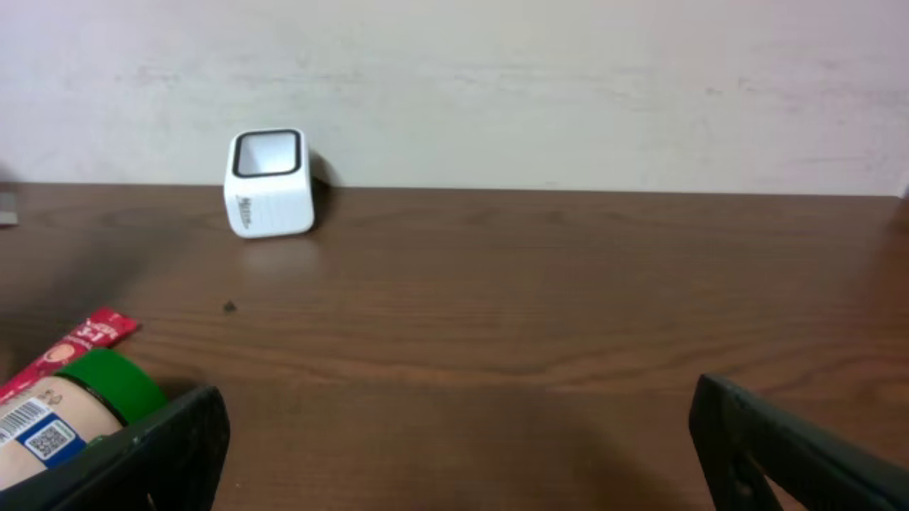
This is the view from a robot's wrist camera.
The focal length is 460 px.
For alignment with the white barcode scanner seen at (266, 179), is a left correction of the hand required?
yes

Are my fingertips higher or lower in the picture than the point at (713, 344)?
lower

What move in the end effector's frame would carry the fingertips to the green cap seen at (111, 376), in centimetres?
left 18.0; down 8.9; forward 12.0

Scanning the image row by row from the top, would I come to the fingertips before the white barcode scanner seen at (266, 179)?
no

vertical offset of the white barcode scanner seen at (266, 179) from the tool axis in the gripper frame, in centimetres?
down 5.5

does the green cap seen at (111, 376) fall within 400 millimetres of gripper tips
yes

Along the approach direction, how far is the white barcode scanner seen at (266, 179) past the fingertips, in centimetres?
38.7

